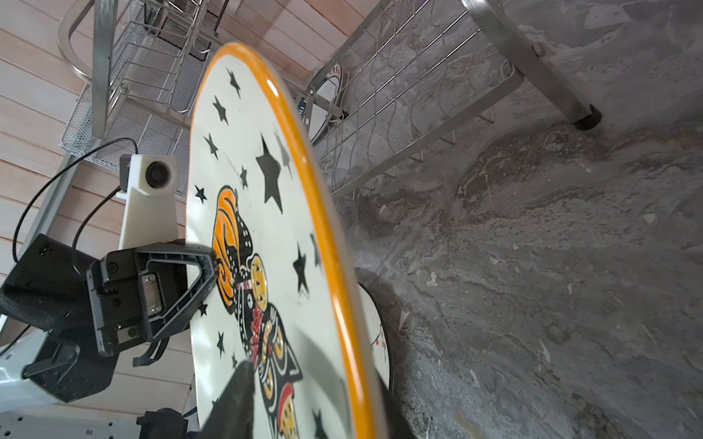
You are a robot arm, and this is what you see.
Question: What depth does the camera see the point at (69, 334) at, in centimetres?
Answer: Roughly 26.2 cm

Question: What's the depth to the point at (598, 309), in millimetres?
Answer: Roughly 229 mm

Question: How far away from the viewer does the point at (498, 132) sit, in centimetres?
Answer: Roughly 32.5 cm

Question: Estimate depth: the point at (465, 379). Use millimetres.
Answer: Roughly 279 mm

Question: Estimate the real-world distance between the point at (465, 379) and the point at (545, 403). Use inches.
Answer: Roughly 2.3 in

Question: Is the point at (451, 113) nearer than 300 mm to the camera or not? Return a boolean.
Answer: False

